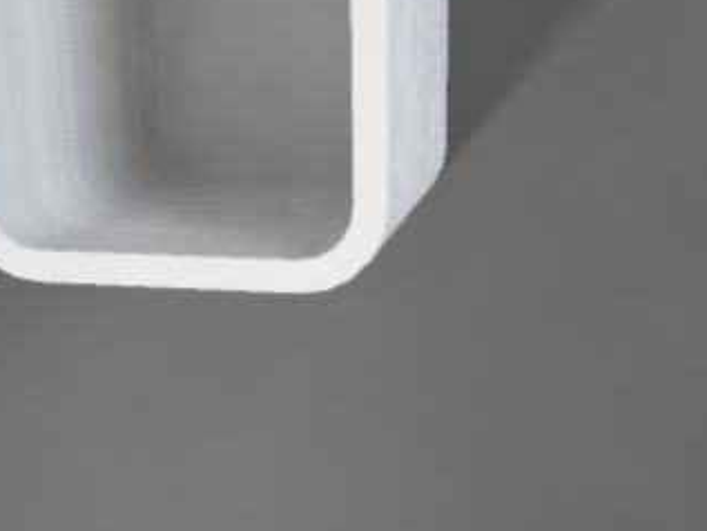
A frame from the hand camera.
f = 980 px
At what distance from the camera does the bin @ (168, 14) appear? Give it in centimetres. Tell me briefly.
Looks like 26.6cm.
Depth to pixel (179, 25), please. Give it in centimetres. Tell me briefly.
The depth is 26.7cm.
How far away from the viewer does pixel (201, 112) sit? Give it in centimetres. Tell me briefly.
27.1cm or so.
